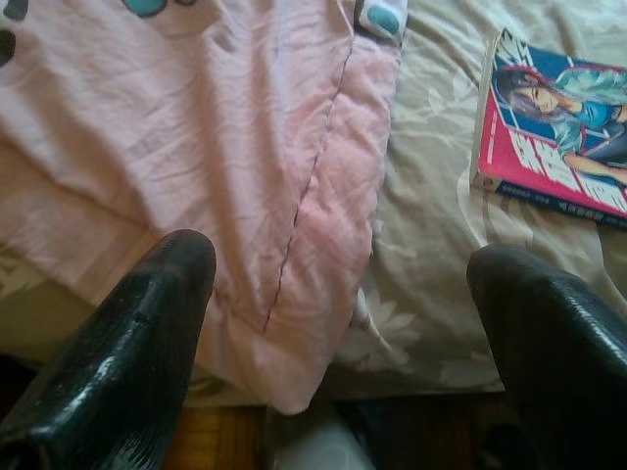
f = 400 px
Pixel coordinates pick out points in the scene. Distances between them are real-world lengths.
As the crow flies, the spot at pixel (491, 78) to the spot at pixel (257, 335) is 26.3 centimeters.
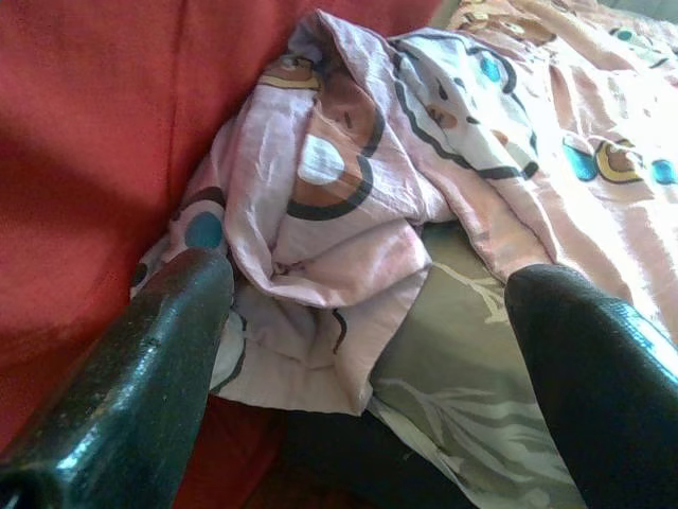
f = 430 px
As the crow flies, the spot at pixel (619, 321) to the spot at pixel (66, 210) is 22.5 centimeters.
